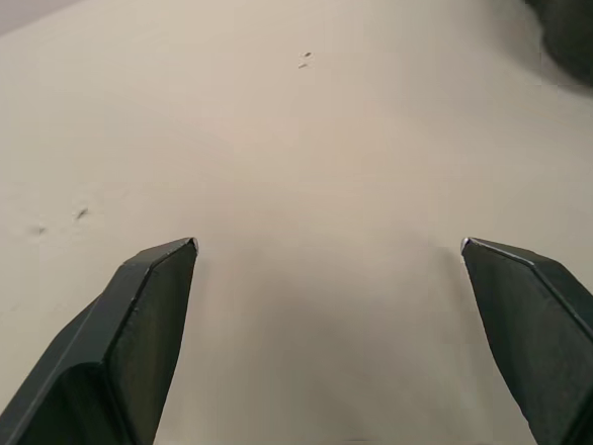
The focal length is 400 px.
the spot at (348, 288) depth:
4.2 in
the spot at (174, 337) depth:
3.2 in
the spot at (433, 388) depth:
3.5 in
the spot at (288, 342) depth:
3.9 in
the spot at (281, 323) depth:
4.0 in
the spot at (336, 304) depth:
4.1 in
